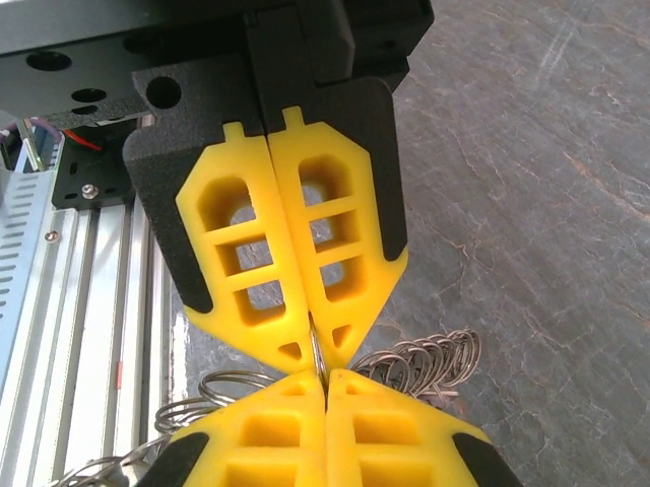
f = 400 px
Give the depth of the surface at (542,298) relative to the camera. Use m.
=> Its depth is about 0.311 m.
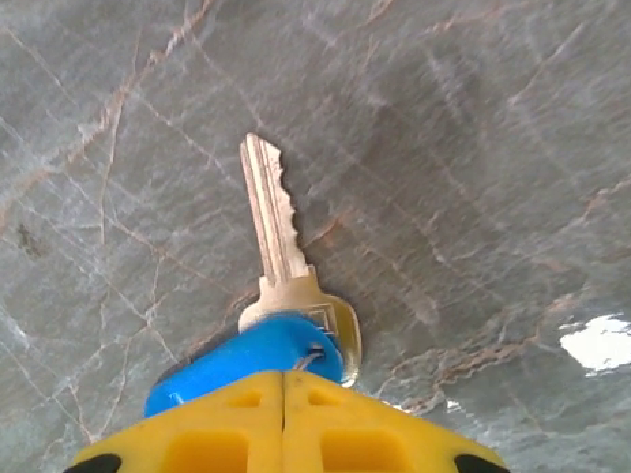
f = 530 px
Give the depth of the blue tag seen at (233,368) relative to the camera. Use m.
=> Its depth is about 0.110 m.
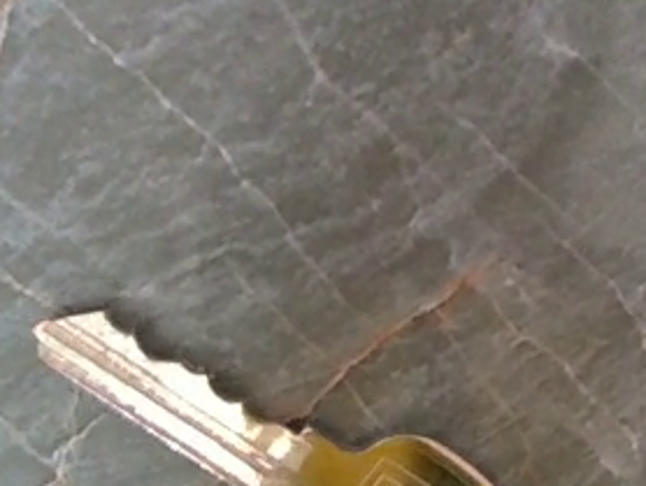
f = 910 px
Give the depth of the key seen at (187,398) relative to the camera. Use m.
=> Its depth is about 0.095 m.
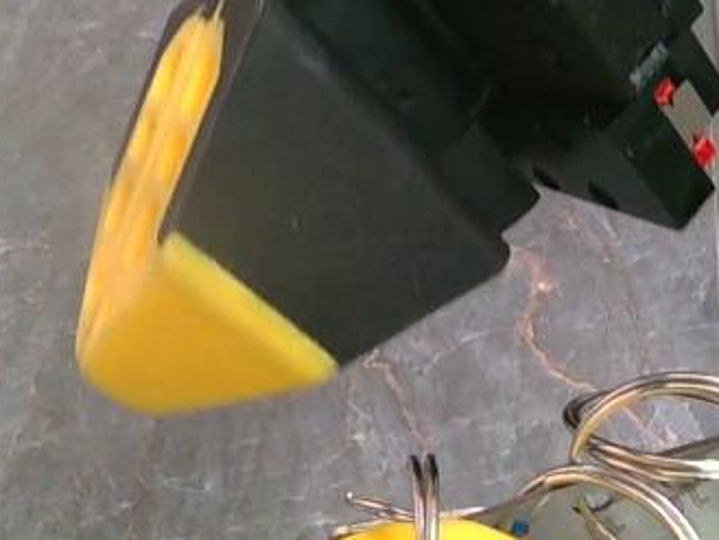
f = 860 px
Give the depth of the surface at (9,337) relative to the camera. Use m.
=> Its depth is about 0.387 m.
